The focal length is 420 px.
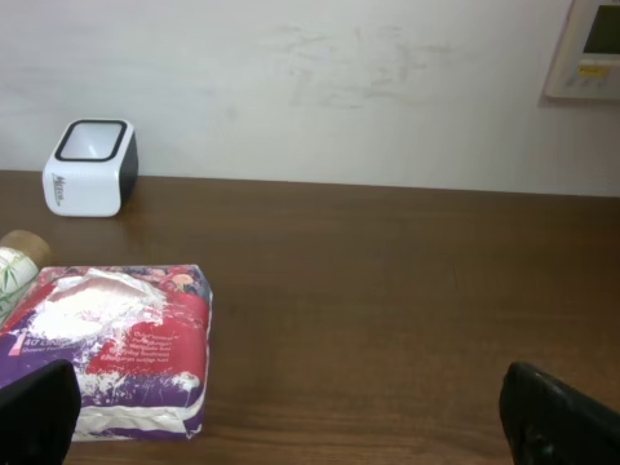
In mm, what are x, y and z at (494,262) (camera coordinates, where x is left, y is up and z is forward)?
(-201, -33, 473)

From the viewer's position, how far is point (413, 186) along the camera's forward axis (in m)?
0.65

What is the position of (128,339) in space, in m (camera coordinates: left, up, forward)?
(0.110, -0.065, 0.248)

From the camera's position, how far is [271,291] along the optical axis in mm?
397

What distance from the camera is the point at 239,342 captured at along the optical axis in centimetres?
33.6

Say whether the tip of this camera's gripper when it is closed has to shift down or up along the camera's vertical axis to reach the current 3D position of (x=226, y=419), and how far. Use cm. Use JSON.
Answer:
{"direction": "down", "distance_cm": 8.9}

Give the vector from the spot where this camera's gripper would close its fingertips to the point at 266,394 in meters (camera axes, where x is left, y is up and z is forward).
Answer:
(0.025, -0.080, 0.200)

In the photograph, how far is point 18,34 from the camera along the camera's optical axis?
1.700 ft

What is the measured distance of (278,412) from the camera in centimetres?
28.3

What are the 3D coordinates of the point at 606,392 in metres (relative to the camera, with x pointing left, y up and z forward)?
(-0.221, -0.119, 0.325)

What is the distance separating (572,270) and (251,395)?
38.1 cm

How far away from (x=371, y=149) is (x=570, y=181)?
0.31 m

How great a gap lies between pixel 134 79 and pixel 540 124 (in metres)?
0.56

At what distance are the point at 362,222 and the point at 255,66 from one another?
0.25 m

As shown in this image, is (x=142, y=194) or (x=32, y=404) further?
(x=142, y=194)

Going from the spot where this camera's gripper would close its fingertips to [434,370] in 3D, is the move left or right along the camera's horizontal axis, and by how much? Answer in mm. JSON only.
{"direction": "right", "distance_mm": 101}

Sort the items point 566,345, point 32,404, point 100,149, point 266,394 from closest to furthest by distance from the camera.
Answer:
point 32,404 < point 266,394 < point 566,345 < point 100,149

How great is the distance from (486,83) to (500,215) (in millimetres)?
178

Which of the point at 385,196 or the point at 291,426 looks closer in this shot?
the point at 291,426

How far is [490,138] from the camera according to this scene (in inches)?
24.12

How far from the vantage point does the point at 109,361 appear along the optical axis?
23.4 centimetres

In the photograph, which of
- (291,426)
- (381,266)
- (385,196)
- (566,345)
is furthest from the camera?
(385,196)

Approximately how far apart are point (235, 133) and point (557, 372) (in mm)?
468

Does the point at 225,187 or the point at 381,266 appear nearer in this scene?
the point at 381,266

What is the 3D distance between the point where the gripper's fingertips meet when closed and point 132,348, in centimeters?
18.2

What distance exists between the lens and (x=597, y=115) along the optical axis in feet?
1.97

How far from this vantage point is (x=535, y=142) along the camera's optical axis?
2.026 ft
